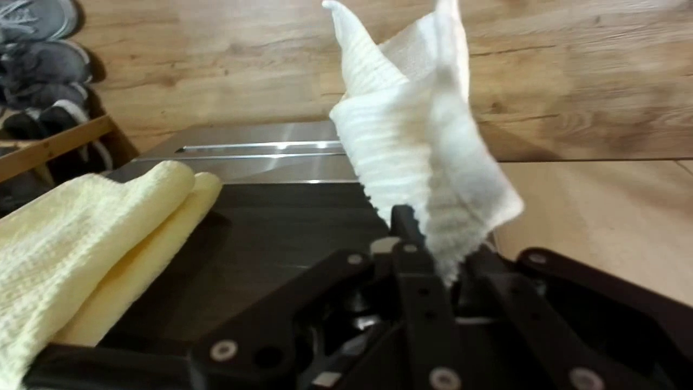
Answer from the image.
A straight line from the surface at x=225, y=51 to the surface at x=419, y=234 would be 101 centimetres long.
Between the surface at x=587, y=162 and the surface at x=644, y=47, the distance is 25 centimetres.
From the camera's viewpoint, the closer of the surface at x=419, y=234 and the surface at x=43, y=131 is the surface at x=419, y=234.
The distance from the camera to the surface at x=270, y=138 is 94 centimetres.
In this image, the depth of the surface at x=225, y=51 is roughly 101 centimetres.
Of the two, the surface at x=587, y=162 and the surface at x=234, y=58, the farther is the surface at x=234, y=58.
